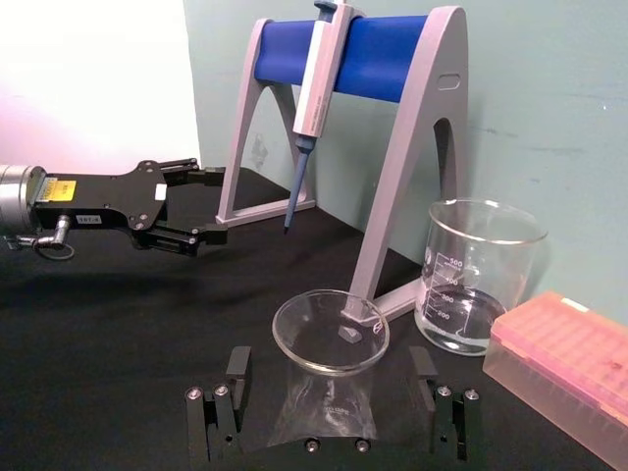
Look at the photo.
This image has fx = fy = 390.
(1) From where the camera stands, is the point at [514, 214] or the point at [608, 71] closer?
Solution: the point at [608, 71]
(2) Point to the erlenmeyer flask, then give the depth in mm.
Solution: [331, 333], 168 mm
